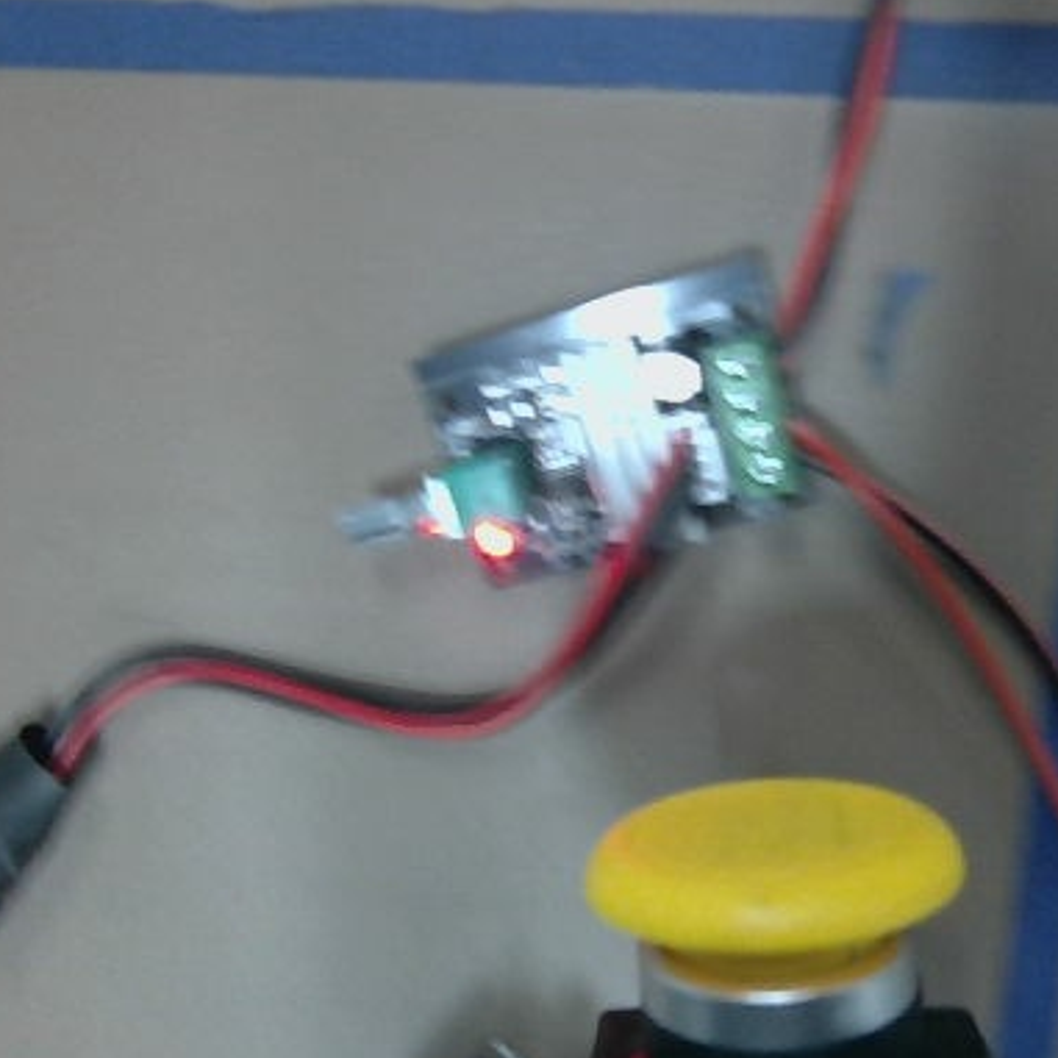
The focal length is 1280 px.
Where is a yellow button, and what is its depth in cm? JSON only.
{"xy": [759, 865], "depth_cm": 14.1}
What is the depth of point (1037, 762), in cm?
19.1
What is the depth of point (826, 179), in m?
0.179
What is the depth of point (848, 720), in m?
0.195
